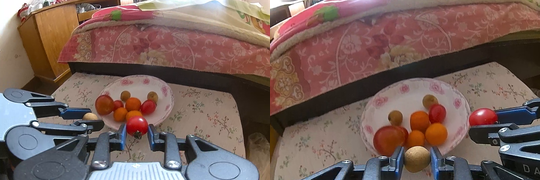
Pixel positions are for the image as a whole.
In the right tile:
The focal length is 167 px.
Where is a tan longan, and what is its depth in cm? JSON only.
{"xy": [416, 158], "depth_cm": 13.7}
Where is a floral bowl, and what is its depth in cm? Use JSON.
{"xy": [460, 103], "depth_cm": 27.9}
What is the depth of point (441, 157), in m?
0.117
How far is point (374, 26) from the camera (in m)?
0.292
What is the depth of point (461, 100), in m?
0.278
